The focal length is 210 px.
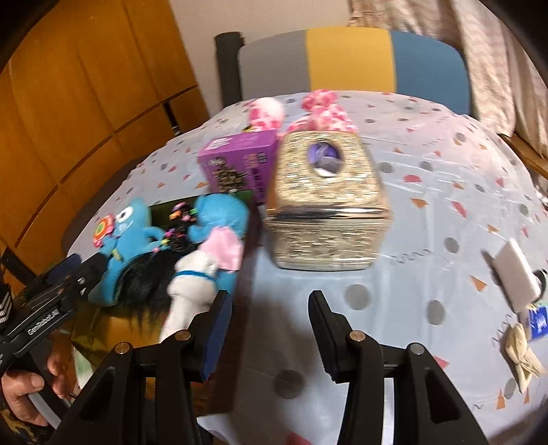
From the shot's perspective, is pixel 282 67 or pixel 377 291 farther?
pixel 282 67

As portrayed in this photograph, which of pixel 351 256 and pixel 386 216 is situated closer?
pixel 386 216

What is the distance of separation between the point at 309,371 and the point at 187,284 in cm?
14.3

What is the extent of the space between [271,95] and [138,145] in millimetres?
763

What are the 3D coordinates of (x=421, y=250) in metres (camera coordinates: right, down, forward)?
(0.206, 0.015, 0.230)

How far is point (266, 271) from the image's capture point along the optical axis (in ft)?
0.845

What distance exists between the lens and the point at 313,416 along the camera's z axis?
0.466 ft

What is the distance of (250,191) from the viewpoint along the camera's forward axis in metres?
0.280

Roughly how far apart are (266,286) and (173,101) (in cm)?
136.3

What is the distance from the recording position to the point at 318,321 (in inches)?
3.55

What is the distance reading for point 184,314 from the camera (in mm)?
173

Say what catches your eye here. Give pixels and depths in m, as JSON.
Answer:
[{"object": "blue strap", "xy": [195, 274], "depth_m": 0.181}, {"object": "pink skirt", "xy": [225, 249], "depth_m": 0.244}]

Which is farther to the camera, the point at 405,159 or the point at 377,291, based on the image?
the point at 405,159

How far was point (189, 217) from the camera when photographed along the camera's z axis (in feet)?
0.856

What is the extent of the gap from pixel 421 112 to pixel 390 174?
0.379 m

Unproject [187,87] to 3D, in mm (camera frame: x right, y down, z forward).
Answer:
(-562, -1046, 1097)

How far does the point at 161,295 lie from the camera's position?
0.205m

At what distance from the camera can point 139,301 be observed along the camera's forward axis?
19.6cm
